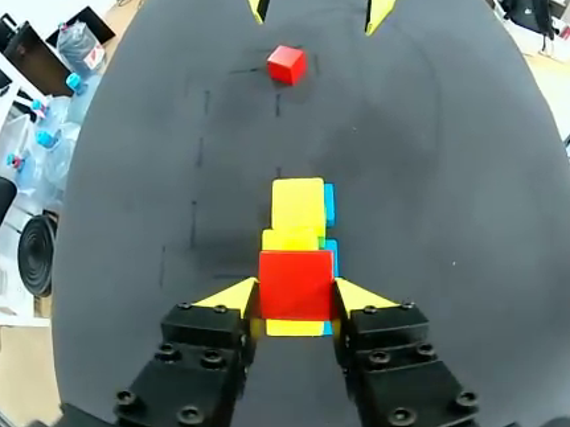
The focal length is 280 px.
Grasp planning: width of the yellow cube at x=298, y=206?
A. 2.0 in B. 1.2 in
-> B
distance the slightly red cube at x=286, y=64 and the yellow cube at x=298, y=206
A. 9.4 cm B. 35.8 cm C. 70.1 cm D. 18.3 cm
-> D
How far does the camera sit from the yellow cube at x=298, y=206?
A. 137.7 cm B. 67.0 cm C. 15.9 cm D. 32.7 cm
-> C
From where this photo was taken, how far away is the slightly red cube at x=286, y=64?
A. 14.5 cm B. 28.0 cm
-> B
